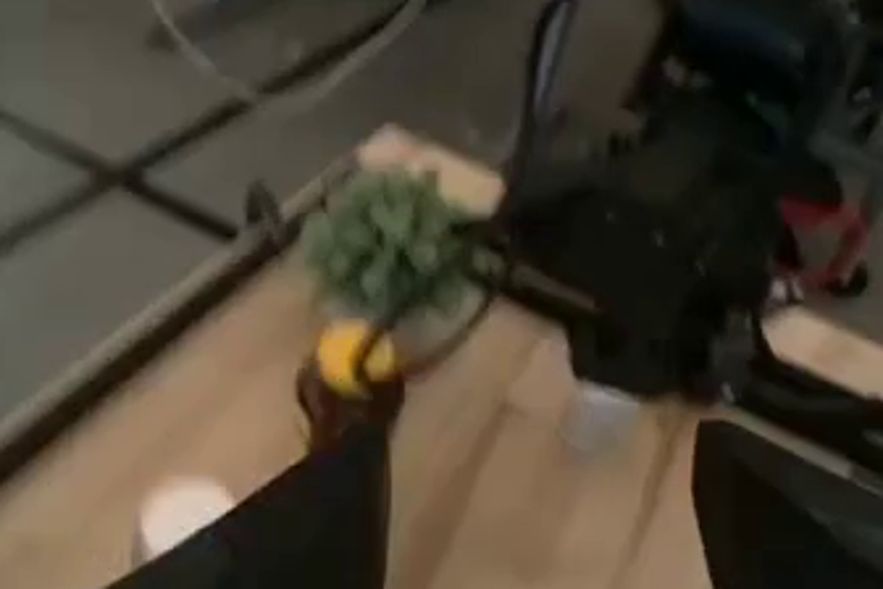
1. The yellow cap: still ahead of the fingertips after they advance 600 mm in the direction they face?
No
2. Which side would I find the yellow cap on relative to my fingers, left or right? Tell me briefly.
Confirmed: left.
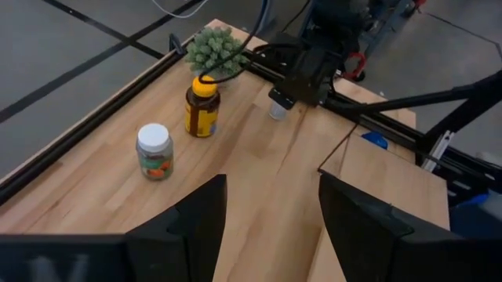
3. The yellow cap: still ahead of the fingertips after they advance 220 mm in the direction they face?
Yes
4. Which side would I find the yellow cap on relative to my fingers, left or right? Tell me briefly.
Confirmed: left.
